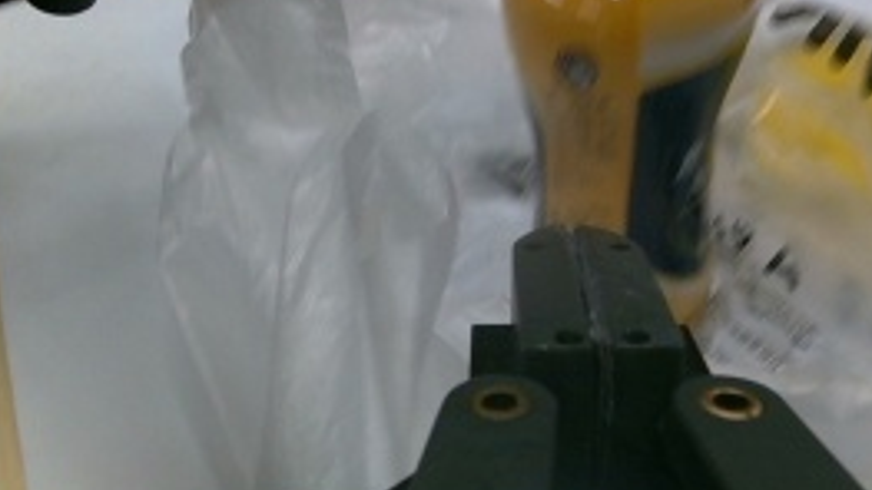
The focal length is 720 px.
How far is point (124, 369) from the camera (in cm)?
25.6
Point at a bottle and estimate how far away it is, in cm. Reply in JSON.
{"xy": [628, 61], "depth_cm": 15.2}
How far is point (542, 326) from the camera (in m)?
0.083
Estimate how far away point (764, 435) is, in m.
0.064
